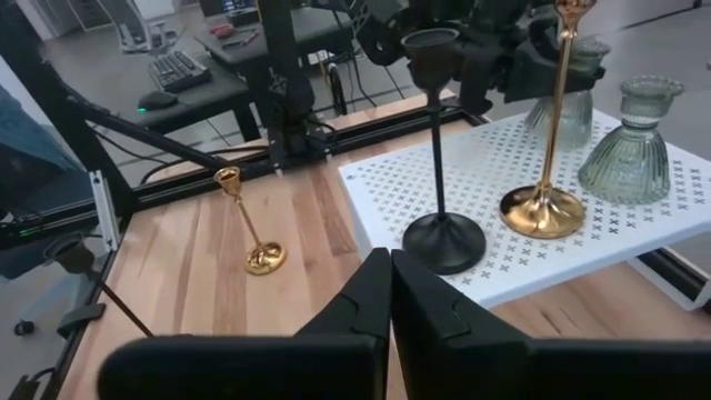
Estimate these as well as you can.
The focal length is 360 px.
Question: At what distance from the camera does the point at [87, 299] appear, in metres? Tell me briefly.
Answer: The point at [87, 299] lies at roughly 0.552 m from the camera.

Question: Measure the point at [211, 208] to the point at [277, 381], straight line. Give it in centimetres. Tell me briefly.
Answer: Measured in 3D, the distance from the point at [211, 208] to the point at [277, 381] is 72.3 cm.

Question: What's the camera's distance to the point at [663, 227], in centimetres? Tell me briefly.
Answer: From the viewpoint of this photo, the point at [663, 227] is 28.1 cm away.

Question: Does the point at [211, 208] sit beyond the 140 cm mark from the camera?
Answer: no

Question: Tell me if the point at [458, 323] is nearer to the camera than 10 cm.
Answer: yes

